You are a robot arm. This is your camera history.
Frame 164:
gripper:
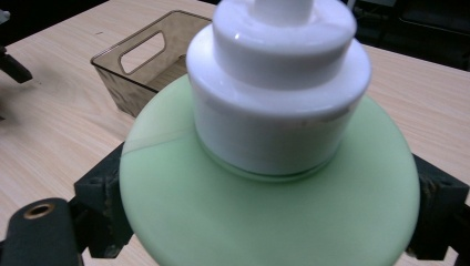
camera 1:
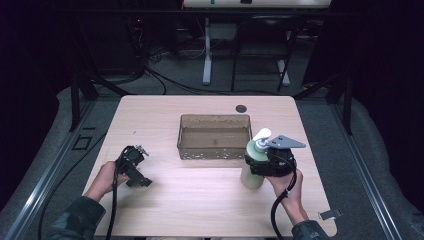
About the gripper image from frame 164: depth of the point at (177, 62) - 397 millimetres
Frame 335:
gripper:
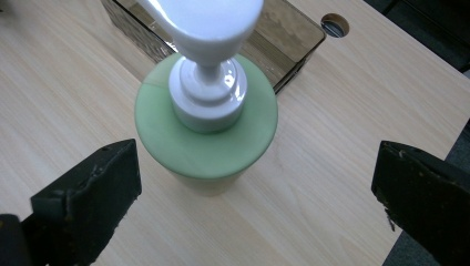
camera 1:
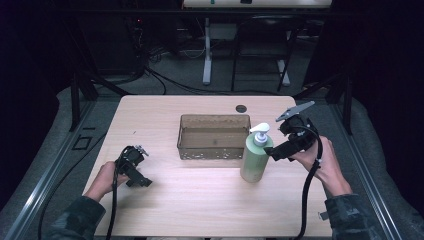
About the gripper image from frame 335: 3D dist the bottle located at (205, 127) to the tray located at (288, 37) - 275 millimetres
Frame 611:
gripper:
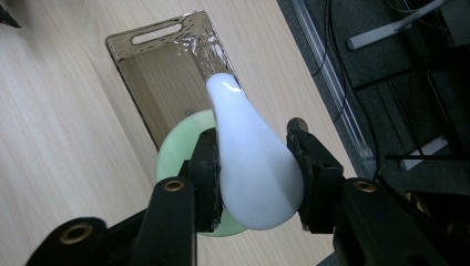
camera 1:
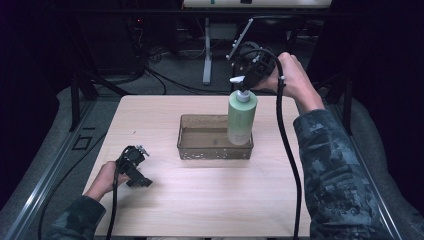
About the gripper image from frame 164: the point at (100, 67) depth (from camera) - 267 millimetres
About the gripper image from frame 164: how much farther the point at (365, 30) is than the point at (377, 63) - 1225 millimetres
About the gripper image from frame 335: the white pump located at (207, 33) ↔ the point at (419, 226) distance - 80 millimetres
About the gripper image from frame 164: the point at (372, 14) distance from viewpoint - 1651 millimetres
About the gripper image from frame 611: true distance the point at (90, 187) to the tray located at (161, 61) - 234 millimetres
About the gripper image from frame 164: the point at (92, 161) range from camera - 279 millimetres
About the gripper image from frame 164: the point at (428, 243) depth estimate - 67 millimetres
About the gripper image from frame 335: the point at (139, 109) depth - 128 millimetres
